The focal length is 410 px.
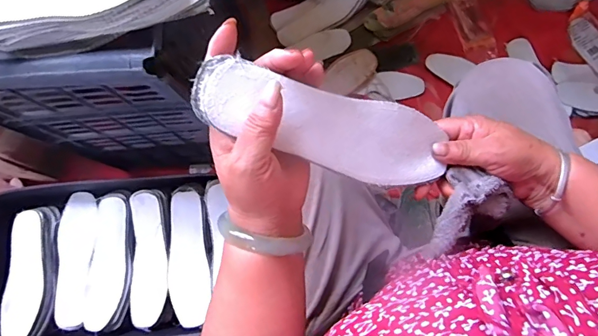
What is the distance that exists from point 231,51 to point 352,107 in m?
0.099

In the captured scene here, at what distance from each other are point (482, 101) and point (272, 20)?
638mm

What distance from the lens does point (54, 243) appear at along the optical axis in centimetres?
79.9

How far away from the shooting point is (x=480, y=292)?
27.4 centimetres

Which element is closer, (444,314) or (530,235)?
(444,314)

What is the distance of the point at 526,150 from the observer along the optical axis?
0.341 metres

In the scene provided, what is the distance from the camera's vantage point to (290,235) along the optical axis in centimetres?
33.2

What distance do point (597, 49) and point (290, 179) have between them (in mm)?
925

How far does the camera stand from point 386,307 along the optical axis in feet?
1.032

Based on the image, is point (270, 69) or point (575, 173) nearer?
point (270, 69)

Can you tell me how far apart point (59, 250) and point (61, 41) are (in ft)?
1.542

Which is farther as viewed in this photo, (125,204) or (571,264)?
(125,204)

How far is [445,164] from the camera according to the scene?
0.365m

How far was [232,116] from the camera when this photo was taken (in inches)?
11.39

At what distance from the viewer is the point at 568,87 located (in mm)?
855

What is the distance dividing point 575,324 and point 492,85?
303 mm

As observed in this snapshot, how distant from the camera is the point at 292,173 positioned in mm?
314

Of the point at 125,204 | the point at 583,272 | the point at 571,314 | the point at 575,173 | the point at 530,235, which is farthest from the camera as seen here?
the point at 125,204

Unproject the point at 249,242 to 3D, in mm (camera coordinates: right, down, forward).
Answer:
(-36, 56, 318)

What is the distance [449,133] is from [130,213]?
60.8cm

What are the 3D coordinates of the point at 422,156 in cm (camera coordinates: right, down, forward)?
(11.1, -1.1, 35.9)

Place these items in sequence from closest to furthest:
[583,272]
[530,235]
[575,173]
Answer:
[583,272], [575,173], [530,235]

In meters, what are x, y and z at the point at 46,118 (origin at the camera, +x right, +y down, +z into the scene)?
(-0.358, -0.072, 0.626)
